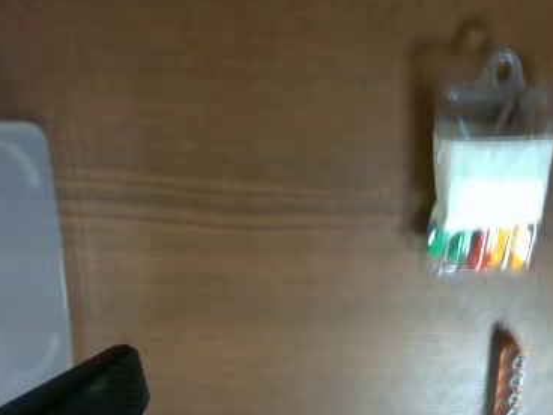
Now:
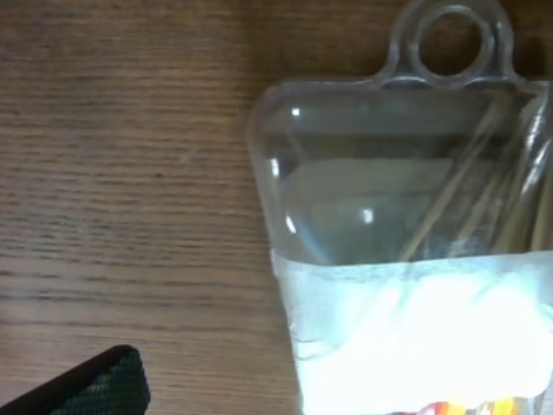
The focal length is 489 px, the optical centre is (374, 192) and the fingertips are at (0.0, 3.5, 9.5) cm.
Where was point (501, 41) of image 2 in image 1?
[519, 71]
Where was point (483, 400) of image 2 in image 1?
[515, 226]
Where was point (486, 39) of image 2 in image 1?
[516, 66]
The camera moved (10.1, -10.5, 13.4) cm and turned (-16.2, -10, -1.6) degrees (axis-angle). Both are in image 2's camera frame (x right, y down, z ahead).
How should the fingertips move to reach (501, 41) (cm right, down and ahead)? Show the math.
Same point in image 1: (519, 71)
Lens distortion: small
Without the rotation = (519, 71) rotated by (16.2, 10, 1.6) degrees = (651, -102)
Parallax in x = 651 − 501 = 150 px
Pixels from centre = 651 − 374 = 277 px
Depth = (focal length × move right − pixels from centre × move ahead) ÷ parallax = (489 × 10.1 − 277 × 13.4) ÷ 150 = (4938.9 − 3711.8) ÷ 150 = 1227.1 ÷ 150 = 8.2 cm
Right of the camera = (x − centre x) × depth ÷ focal length = (501 − 374) × 8.2 ÷ 489 = 2.1 cm
Down from the camera = (y − centre y) × depth ÷ focal length = (41 − 192) × 8.2 ÷ 489 = -2.5 cm
From the fingertips = (right, down, depth) − fingertips = (2.1, -2.5, 8.2) − (0.0, 3.5, 9.5) = (2.1, -6.0, -1.3) cm
If I closed now, would that point be between the fingertips? no
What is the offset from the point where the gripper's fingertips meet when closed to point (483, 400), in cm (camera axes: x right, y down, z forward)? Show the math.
Same point in image 1: (515, 226)
Lens distortion: small
Without the rotation = (515, 226) rotated by (16.2, 10, 1.6) degrees = (619, 89)
Parallax in y = 89 − 400 = -311 px
Pixels from centre = 89 − 192 = -103 px
Depth = (focal length × move down − pixels from centre × move ahead) ÷ parallax = (489 × (-10.5) − (-103) × 13.4) ÷ (-311) = (-5134.5 − (-1380.2)) ÷ (-311) = -3754.3 ÷ (-311) = 12.1 cm
Right of the camera = (x − centre x) × depth ÷ focal length = (483 − 374) × 12.1 ÷ 489 = 2.7 cm
Down from the camera = (y − centre y) × depth ÷ focal length = (400 − 192) × 12.1 ÷ 489 = 5.1 cm
From the fingertips = (right, down, depth) − fingertips = (2.7, 5.1, 12.1) − (0.0, 3.5, 9.5) = (2.7, 1.6, 2.6) cm
If I closed now, would that point be between the fingertips? no
